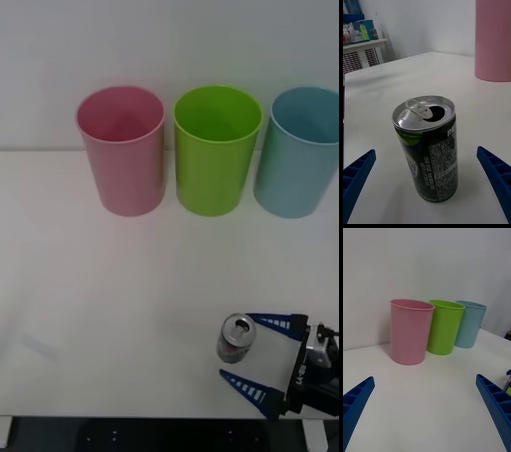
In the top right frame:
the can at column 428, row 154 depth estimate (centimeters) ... 10.3
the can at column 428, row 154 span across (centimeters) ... 4.6
